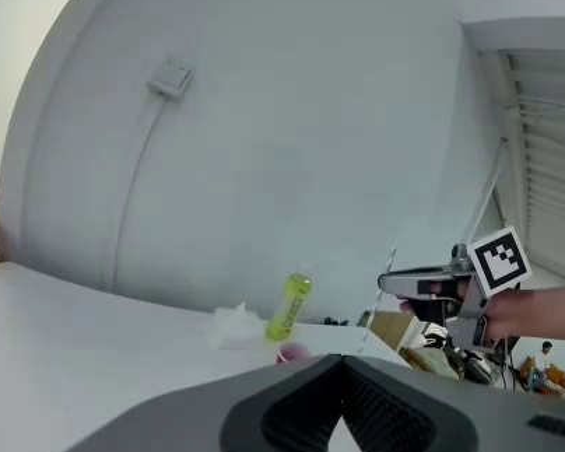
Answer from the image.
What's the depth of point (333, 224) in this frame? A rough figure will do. The depth is 73 cm.
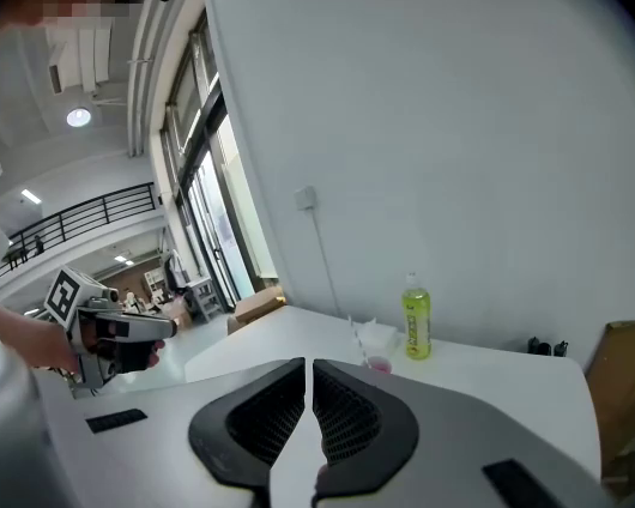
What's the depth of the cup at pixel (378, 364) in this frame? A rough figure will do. The depth is 33 cm.
